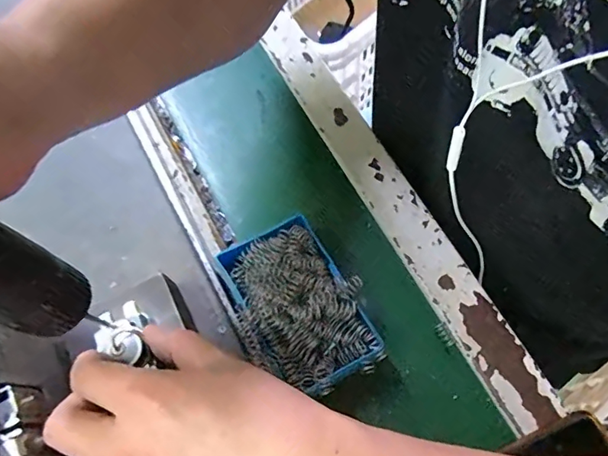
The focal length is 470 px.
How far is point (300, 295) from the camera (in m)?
0.302
